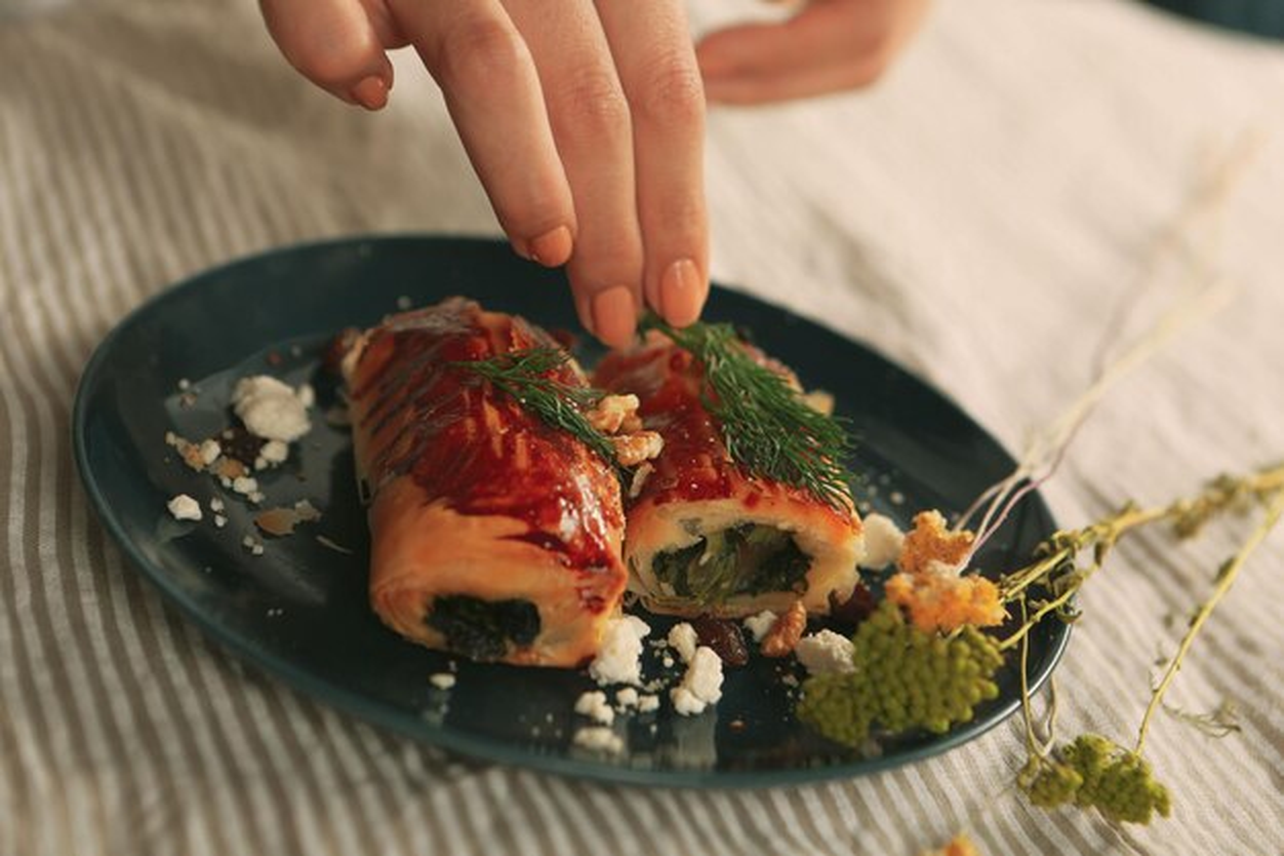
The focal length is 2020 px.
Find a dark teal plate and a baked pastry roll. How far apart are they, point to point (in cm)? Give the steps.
Dark teal plate: at (327, 581), depth ≈ 49.9 cm
Baked pastry roll: at (478, 495), depth ≈ 49.4 cm
Difference across the image ≈ 4.4 cm
Depth difference = 49.9 − 49.4 = 0.5 cm
Straight-line distance = √(difference across the image² + depth difference²) = √(4.4² + 0.5²) = 4.4 cm
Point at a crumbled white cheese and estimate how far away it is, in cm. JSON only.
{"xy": [271, 409], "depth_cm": 54.9}
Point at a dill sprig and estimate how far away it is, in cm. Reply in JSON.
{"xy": [766, 415], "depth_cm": 54.6}
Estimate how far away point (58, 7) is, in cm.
76.6
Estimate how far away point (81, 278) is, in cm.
62.2
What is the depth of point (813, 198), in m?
0.807
